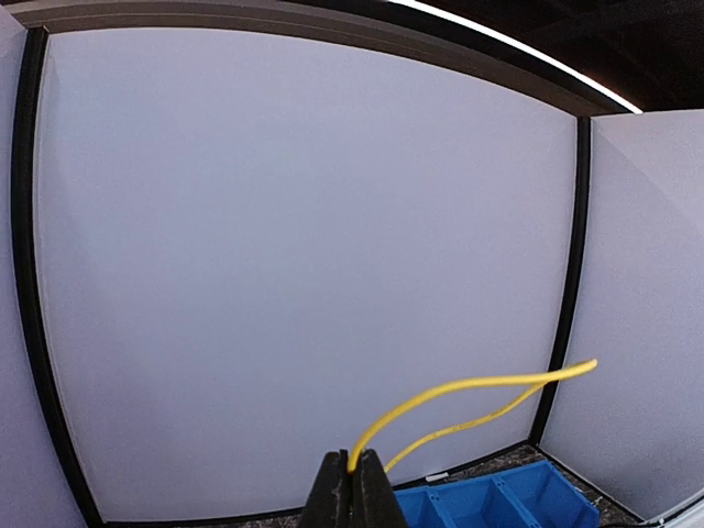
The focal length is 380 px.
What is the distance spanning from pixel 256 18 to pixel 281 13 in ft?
0.577

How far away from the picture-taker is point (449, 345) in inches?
30.94

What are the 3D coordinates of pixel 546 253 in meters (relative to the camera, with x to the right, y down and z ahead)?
(0.510, -0.030, 0.854)

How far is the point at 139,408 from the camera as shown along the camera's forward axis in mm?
573

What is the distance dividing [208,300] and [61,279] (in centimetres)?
25.7

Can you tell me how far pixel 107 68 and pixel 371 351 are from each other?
0.685 m

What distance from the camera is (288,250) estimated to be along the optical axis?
2.041 ft

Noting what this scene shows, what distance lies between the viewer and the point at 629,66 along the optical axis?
235.6 cm

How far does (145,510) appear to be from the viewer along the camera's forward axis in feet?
1.979

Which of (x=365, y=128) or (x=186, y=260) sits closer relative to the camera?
(x=186, y=260)

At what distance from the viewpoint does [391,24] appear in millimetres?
2257

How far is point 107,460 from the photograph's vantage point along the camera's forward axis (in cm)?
56.2

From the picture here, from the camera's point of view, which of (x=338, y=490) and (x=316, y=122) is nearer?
(x=338, y=490)

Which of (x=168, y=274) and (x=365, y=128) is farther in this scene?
(x=365, y=128)

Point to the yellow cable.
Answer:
[461,387]

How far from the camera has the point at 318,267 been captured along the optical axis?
64.6 cm

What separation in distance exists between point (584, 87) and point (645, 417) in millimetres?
3071

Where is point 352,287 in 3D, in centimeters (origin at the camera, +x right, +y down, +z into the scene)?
(1.7, 3.9, 67.7)
